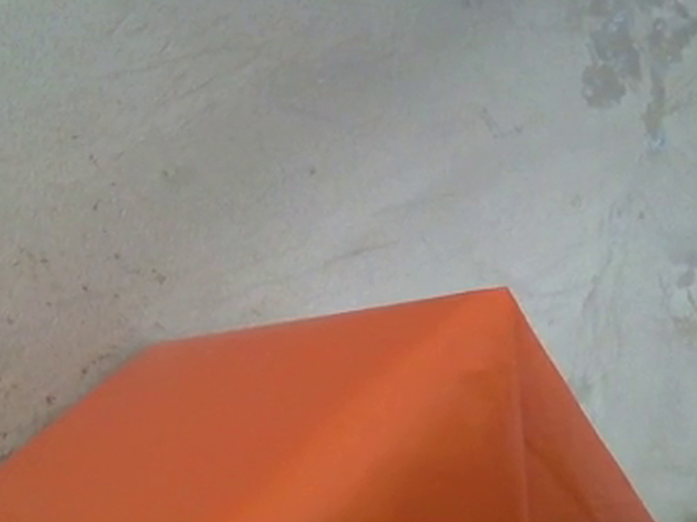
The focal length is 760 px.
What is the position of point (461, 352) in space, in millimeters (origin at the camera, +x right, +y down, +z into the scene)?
(18, 14, 120)

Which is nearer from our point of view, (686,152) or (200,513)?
(200,513)

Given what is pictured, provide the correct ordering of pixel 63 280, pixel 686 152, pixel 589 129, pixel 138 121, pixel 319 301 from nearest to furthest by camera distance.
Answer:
pixel 63 280, pixel 138 121, pixel 319 301, pixel 589 129, pixel 686 152

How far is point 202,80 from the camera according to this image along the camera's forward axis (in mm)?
269

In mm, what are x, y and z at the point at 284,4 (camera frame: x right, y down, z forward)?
(-25, -98, 296)

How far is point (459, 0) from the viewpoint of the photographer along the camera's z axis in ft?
1.17

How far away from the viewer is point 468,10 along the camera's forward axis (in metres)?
0.36

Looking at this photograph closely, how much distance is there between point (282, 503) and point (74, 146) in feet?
0.56

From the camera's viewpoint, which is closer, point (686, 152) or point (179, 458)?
point (179, 458)

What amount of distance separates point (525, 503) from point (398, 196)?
0.685 ft

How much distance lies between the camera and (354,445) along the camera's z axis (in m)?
0.11

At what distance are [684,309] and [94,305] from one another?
0.33 m

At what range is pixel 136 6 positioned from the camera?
25.8 cm

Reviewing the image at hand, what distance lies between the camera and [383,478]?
4.15 inches

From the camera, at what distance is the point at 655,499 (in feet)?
1.28

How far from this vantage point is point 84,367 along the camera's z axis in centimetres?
22.8

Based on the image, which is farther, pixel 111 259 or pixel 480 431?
pixel 111 259

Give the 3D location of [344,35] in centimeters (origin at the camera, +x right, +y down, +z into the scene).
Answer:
(-0.2, -9.0, 31.1)

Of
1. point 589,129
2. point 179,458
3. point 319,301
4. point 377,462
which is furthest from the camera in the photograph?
point 589,129

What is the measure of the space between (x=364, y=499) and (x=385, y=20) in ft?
0.85

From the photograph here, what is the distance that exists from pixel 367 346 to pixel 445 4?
0.26 m

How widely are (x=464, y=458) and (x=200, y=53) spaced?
0.20 meters

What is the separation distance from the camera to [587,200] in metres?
0.39
